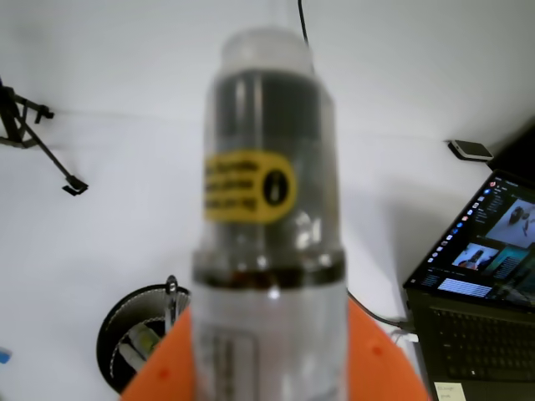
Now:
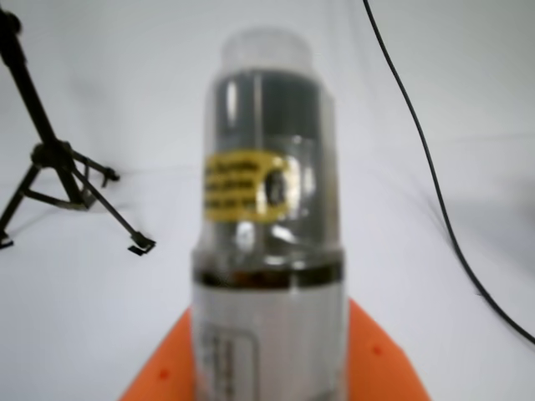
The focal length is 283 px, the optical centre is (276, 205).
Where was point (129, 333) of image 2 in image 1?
[65, 258]
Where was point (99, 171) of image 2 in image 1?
[34, 109]
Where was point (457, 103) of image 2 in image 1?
[368, 105]
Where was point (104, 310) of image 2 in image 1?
[43, 238]
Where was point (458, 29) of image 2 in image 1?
[379, 46]
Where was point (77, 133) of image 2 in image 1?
[14, 68]
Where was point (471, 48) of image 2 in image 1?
[387, 63]
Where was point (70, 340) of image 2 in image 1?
[16, 258]
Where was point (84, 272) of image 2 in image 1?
[24, 205]
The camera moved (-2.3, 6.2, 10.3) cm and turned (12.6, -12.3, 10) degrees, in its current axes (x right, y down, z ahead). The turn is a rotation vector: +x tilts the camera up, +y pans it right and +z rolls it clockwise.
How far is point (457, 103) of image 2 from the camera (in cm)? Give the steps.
Match in image 1: (368, 105)
Lens distortion: small
Corrected for the turn = (368, 105) rotated by (-12.6, 12.3, -10) degrees = (418, 145)
Shift in y = 145 - 103 = 42 px
Pixels from centre = 145 - 205 = -60 px
Depth = (focal length * move down - pixels from centre * move ahead) / shift = (283 * 6.2 - (-60) * 10.3) / 42 = (1754.6 - (-618)) / 42 = 2372.6 / 42 = 56.5 cm
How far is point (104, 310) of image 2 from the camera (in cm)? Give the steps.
Match in image 1: (43, 238)
Lens distortion: small
Corrected for the turn = (43, 238) rotated by (-12.6, 12.3, -10) degrees = (133, 327)
Shift in x = 133 - 104 = 29 px
Pixels from centre = 133 - 276 = -143 px
Depth = (focal length * move right - pixels from centre * move ahead) / shift = (283 * (-2.3) - (-143) * 10.3) / 29 = (-650.9 - (-1472.9)) / 29 = 822 / 29 = 28.3 cm
